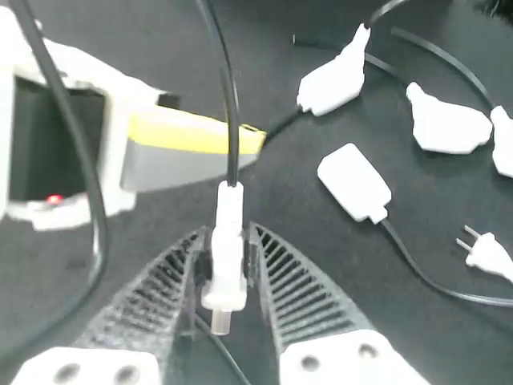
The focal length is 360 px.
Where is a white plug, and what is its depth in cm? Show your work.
Position in the image: (335, 83)
Opposite edges: (328, 61), (358, 94)
Size in pixels = √((358 - 328)² + (94 - 61)²) = 45 px
Actual size ≈ 3.7 cm
Depth = focal length · actual size / size in pixels = 360 · 3.7 / 45 = 29.6 cm
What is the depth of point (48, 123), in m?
0.114
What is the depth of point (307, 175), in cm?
28.0
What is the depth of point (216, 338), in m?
0.227
